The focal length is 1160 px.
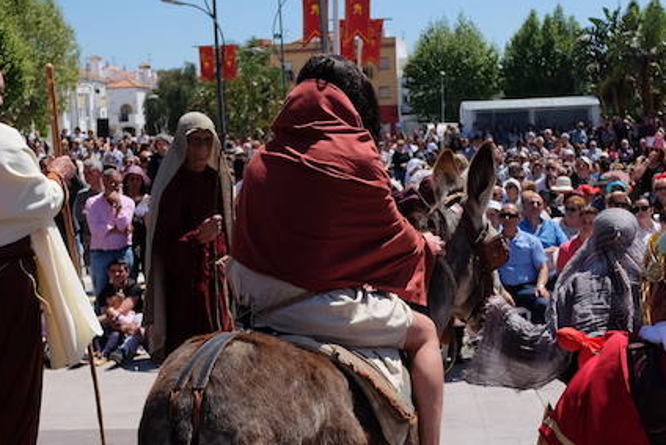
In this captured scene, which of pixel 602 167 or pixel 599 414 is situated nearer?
pixel 599 414

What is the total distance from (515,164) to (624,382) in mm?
22517

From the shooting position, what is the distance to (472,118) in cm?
5558

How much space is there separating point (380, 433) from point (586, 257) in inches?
72.0

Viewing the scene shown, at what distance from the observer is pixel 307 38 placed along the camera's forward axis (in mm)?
29744

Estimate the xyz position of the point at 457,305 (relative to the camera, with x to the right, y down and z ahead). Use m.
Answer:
(0.64, 0.42, 5.89)

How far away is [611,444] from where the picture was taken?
10.1 feet

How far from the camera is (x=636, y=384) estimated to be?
3110mm

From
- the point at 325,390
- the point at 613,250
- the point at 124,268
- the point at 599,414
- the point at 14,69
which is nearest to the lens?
the point at 599,414

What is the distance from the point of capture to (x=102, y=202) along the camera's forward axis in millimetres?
15130

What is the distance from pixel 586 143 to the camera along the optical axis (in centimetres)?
4119

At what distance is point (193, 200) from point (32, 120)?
68.2 meters

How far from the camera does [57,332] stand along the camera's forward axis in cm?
524

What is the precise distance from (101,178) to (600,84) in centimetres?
5268

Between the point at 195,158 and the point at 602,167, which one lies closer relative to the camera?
the point at 195,158

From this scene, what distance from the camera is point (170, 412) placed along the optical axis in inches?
153

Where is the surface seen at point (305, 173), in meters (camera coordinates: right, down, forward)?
(-0.11, -0.19, 4.53)

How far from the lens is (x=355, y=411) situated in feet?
14.4

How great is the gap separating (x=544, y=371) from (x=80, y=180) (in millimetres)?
13631

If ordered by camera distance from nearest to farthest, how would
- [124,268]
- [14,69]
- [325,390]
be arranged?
[325,390]
[124,268]
[14,69]

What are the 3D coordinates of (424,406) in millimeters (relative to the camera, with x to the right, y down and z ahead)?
(403, 805, 5047)

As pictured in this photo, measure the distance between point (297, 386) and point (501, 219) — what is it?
8.72m

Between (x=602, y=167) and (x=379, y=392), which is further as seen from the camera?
(x=602, y=167)
